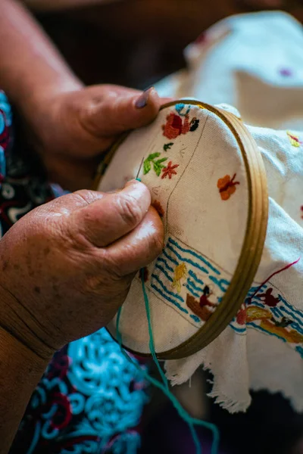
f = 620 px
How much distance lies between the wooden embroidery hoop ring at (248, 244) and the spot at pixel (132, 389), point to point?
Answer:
24.3 cm
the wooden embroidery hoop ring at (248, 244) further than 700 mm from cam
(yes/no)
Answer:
no
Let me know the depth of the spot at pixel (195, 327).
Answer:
43.3 cm
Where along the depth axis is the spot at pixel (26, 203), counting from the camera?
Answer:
59.1 cm
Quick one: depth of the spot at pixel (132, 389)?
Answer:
58.5 cm
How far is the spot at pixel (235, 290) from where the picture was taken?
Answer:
41.1 cm
